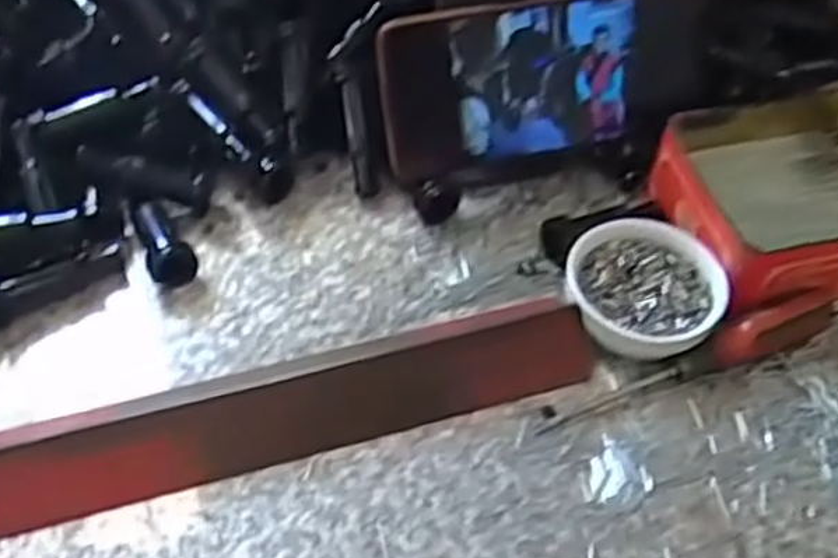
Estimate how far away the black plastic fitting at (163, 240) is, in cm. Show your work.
Opposite edges: (142, 201), (182, 287)
Real size ≈ 4.6 cm
Size in pixels = √((182 - 142)² + (287 - 201)²) = 95 px
Focal length ≈ 950 px
Distance from the camera = focal length · real size / size in pixels = 950 · 4.6 / 95 = 46.0 cm
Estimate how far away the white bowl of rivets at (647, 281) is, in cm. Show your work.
Opposite edges: (564, 286), (730, 286)
Real size ≈ 7.8 cm
Size in pixels = 730 - 564 = 166 px
Distance from the camera = focal length · real size / size in pixels = 950 · 7.8 / 166 = 44.6 cm
